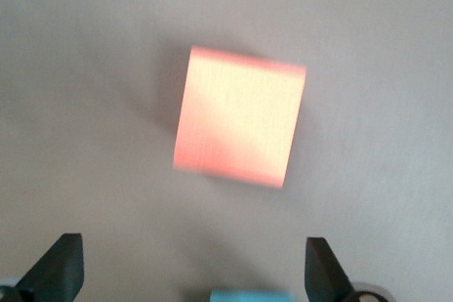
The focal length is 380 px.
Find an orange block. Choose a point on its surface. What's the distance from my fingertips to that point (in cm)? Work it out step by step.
Where the fingertips would meet: at (195, 255), depth ≈ 16.4 cm
Orange block: at (240, 106), depth ≈ 19.0 cm
Forward = object depth - fingertip depth = 19.0 - 16.4 = 2.6 cm
Right of the fingertips ≈ 2.1 cm
Down from the fingertips ≈ -6.6 cm
Total distance = √(forward² + right² + down²) = √(2.6² + 2.1² + (-6.6)²) = 7.4 cm
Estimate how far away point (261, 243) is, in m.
0.266
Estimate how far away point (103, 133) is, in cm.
25.5
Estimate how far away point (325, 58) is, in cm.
24.8
